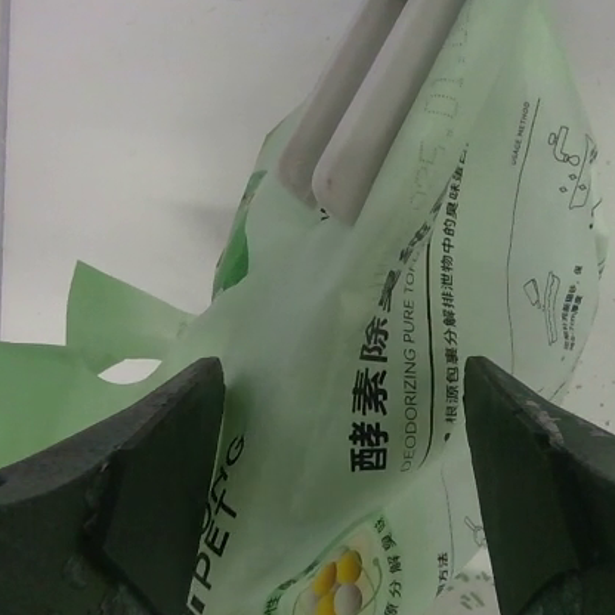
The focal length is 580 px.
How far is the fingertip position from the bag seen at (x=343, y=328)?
~22 mm
